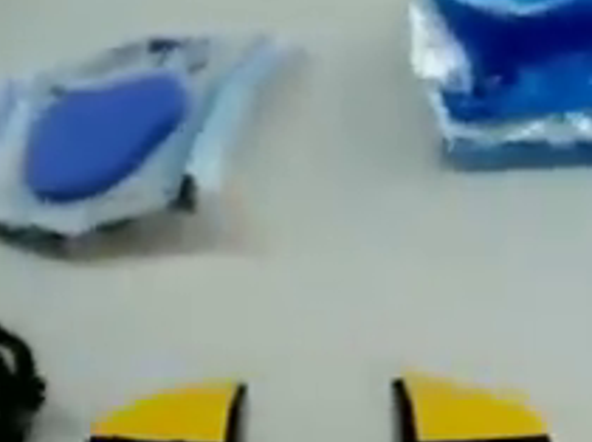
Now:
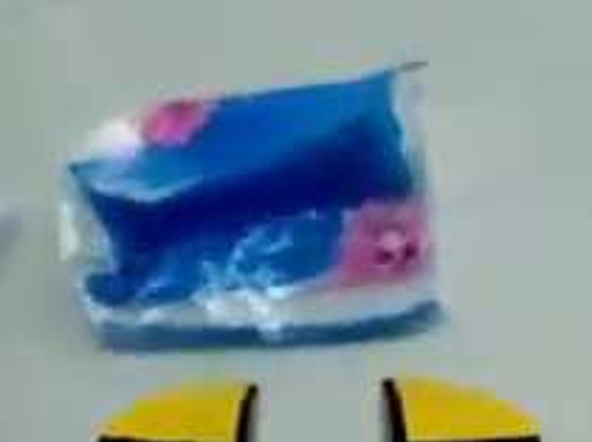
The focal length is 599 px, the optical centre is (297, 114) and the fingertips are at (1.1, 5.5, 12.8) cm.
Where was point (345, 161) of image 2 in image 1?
out of view
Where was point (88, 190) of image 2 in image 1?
[445, 2]
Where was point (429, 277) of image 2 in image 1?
out of view
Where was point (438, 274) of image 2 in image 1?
out of view
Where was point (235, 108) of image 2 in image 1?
out of view
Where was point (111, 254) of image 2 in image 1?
[465, 72]
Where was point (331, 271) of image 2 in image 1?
out of view
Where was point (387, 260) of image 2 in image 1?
out of view
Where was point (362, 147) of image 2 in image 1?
out of view
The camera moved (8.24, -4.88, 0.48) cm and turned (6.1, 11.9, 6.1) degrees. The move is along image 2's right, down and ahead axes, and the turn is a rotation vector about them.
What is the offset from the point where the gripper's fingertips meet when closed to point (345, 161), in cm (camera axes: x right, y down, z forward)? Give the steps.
Match in image 1: out of view, so can't triangulate
Depth ≈ 18.4 cm
Right of the camera = (x - centre x) × depth / focal length = (345 - 297) × 18.4 / 599 = 1.5 cm
Down from the camera = (y - centre y) × depth / focal length = (161 - 114) × 18.4 / 599 = 1.4 cm
Offset = (right, down, depth) - fingertips = (1.5, 1.4, 18.4) - (1.1, 5.5, 12.8) = (0.4, -4.1, 5.6) cm
Is that point where the fingertips would close? no
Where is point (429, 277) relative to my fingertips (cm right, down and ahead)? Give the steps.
Match in image 1: out of view, so can't triangulate
Depth ≈ 16.8 cm
Right of the camera ≈ 3.9 cm
Down from the camera ≈ 4.8 cm
Offset = (right, down, depth) - fingertips = (3.9, 4.8, 16.8) - (1.1, 5.5, 12.8) = (2.8, -0.7, 4.0) cm
Is that point where the fingertips would close? no
